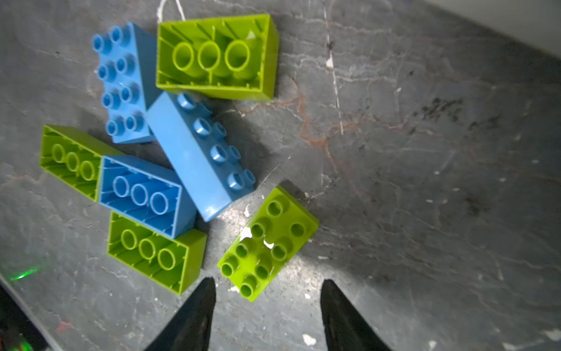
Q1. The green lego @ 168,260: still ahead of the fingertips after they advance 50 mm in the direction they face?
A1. no

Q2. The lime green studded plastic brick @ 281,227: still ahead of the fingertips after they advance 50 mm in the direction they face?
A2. no

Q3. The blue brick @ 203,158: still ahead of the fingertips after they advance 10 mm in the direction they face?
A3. yes

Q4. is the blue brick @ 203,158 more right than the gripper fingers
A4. no

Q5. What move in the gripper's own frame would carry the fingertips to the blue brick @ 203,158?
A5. 0.031 m to the left, 0.051 m up, 0.028 m forward

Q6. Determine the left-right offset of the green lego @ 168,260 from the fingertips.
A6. 0.064 m to the left

